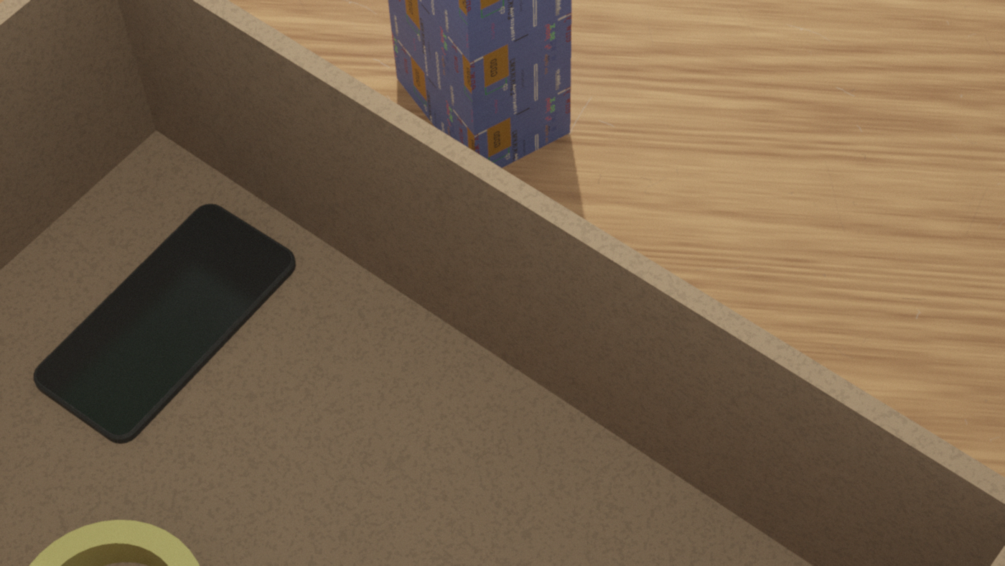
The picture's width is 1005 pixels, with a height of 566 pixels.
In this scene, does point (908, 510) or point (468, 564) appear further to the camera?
point (468, 564)

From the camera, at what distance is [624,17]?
3.883 feet

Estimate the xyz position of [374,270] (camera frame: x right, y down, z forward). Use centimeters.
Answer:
(-7.6, -0.7, 106.7)

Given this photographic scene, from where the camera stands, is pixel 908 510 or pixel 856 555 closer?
pixel 908 510

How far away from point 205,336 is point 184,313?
21 millimetres

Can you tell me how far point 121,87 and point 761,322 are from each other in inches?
16.04

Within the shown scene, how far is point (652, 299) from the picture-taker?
2.863 feet

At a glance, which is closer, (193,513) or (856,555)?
(856,555)

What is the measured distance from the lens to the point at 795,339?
1.044 m

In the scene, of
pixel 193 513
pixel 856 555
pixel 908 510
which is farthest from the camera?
pixel 193 513

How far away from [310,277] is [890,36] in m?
0.411

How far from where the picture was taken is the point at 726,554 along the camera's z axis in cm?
96.6

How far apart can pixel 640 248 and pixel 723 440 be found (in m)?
0.187

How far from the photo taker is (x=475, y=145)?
1.082 m

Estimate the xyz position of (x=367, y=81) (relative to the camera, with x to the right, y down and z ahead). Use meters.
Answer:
(-0.087, -0.130, 1.159)

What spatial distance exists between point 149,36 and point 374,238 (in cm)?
17.6

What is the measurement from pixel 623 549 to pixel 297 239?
0.281m

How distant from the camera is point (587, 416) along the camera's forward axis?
39.97 inches

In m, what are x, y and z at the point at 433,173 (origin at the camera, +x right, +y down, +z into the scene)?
(-0.036, -0.057, 0.931)

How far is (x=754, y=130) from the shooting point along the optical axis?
112.9cm

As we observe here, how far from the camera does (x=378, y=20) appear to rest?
1.188m

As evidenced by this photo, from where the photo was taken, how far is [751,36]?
1172 millimetres

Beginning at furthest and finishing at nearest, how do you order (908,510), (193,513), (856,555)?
(193,513) > (856,555) > (908,510)
